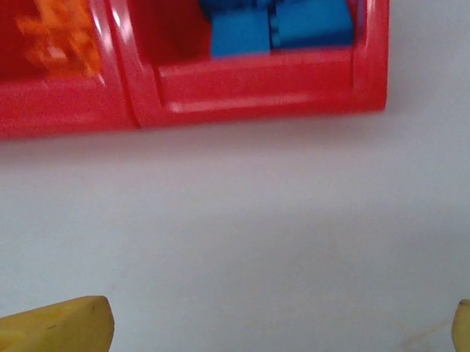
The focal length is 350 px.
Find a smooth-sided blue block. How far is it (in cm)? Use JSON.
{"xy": [240, 32], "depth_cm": 18.7}
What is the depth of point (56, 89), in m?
0.170
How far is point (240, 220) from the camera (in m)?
0.167
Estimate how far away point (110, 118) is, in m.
0.171
